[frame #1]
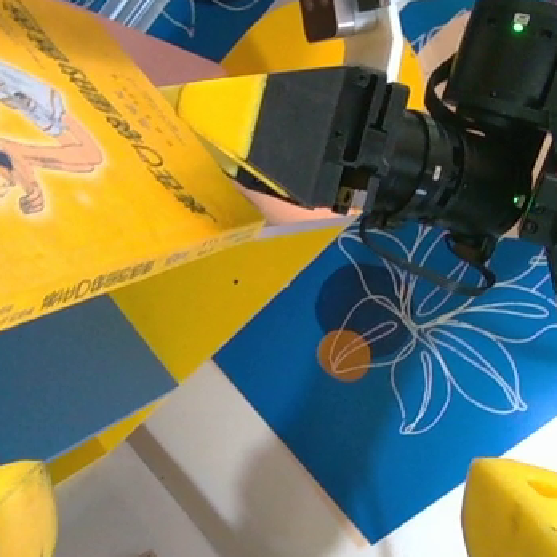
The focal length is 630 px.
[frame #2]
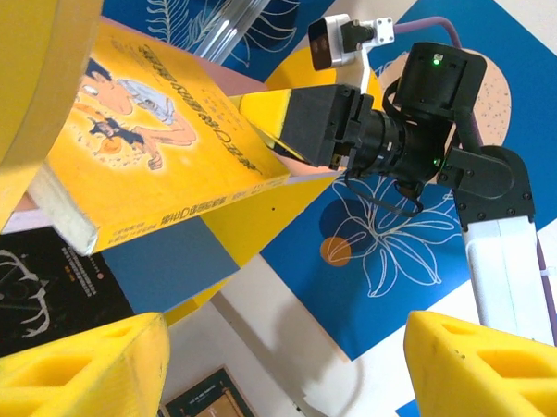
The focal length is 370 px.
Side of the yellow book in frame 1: left.
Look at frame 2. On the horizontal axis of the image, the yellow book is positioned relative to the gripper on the left.
